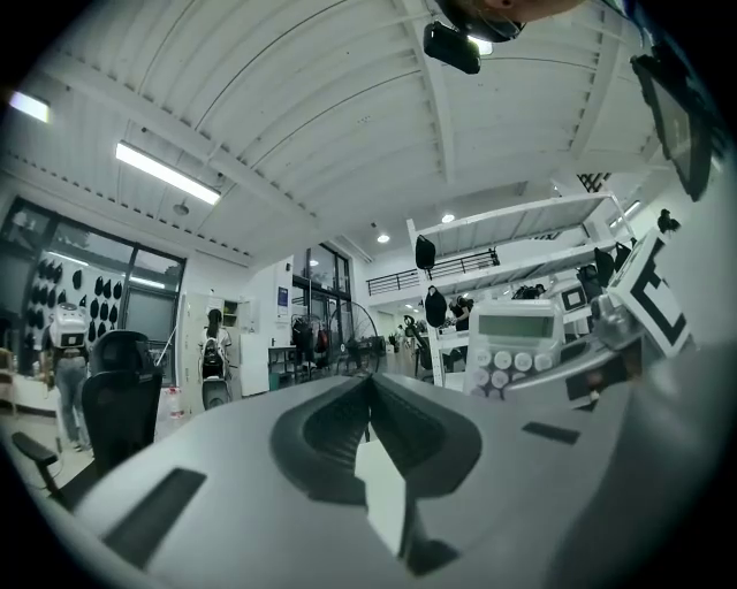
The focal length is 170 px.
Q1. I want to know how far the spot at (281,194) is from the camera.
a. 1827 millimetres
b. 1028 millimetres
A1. a. 1827 millimetres

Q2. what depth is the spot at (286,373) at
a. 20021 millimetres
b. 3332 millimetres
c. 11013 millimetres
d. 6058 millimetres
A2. b. 3332 millimetres

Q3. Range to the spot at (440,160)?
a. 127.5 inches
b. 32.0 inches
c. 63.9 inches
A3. c. 63.9 inches

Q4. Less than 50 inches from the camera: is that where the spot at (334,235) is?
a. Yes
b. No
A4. b. No

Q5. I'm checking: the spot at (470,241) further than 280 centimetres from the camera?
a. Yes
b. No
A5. b. No

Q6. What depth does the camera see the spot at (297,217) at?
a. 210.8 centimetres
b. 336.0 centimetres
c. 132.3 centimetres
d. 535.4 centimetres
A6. a. 210.8 centimetres

